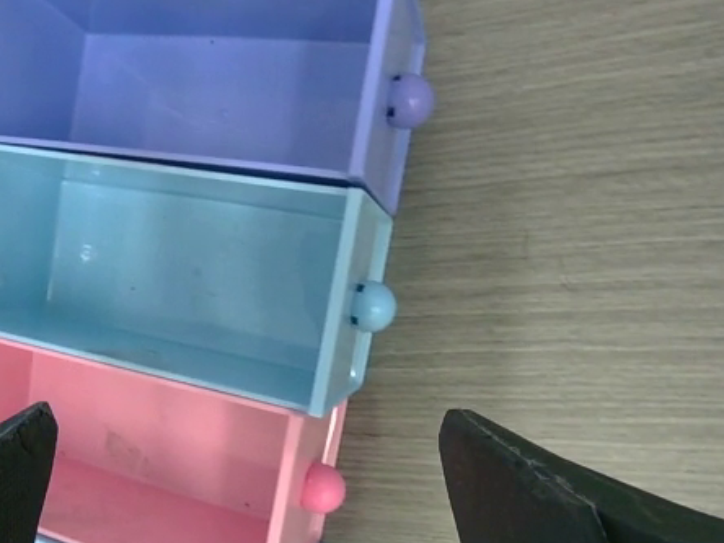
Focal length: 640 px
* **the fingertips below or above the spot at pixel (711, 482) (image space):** above
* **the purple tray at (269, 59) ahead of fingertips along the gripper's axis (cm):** 19.5
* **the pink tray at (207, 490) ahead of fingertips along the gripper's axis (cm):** 5.9
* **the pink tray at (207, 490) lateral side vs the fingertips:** left
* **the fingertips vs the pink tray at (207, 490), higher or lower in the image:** higher
